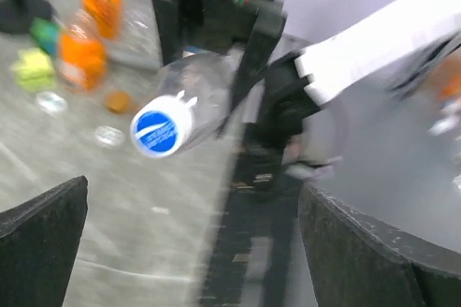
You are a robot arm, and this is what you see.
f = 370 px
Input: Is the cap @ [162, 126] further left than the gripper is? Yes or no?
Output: yes
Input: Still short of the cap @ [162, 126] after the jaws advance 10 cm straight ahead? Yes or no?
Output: no
